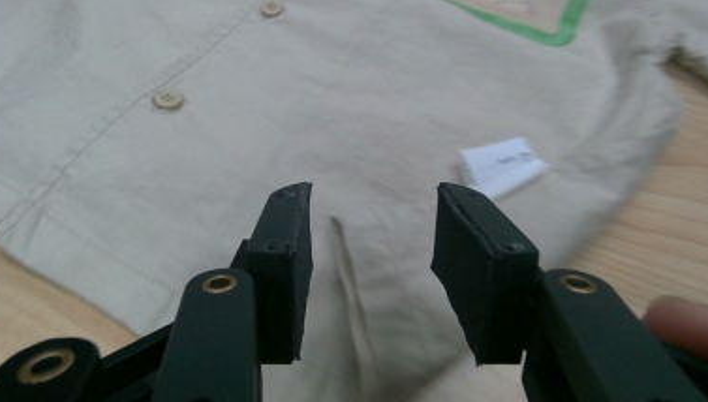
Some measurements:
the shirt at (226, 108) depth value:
176 mm
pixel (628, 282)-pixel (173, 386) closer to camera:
pixel (173, 386)
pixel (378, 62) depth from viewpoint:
199 mm
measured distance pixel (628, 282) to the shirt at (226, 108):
175 mm
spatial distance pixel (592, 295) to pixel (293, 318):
51 mm
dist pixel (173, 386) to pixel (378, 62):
178 mm
